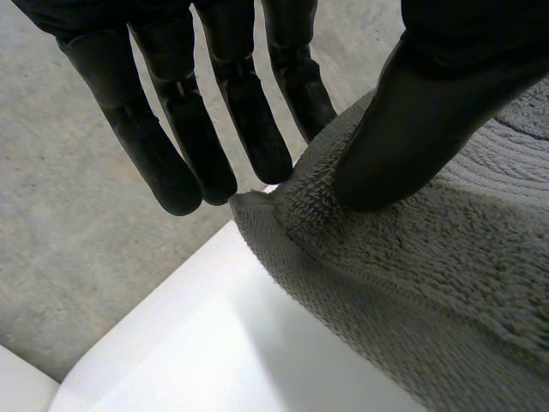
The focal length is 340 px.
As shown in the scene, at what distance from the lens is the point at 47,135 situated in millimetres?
406

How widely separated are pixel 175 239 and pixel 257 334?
0.278 metres

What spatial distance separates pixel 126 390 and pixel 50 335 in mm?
226

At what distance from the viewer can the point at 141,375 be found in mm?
296

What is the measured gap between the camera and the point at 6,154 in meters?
0.396

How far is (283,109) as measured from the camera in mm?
494

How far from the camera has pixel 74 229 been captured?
1.418 ft

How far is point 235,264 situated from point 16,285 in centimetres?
29.6

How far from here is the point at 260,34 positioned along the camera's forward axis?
466mm

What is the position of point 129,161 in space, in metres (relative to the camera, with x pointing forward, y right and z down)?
(0.440, -0.191, -0.062)

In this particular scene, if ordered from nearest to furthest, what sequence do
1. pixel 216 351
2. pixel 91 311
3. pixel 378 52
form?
pixel 216 351
pixel 91 311
pixel 378 52

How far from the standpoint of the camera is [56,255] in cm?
43.0

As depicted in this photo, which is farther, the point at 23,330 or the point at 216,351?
the point at 23,330

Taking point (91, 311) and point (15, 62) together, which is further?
point (91, 311)

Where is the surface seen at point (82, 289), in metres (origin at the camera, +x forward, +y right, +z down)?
(0.447, -0.258, 0.108)

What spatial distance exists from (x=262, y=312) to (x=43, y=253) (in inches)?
13.24

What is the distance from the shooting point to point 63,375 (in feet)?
1.495

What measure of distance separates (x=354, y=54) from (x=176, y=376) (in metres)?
0.490

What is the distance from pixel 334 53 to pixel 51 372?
604 millimetres

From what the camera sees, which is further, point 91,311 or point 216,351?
point 91,311

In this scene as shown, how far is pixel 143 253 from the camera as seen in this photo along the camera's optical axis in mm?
464

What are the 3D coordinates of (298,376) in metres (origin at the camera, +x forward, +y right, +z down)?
(0.181, 0.013, 0.090)

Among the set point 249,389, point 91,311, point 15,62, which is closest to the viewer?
point 249,389
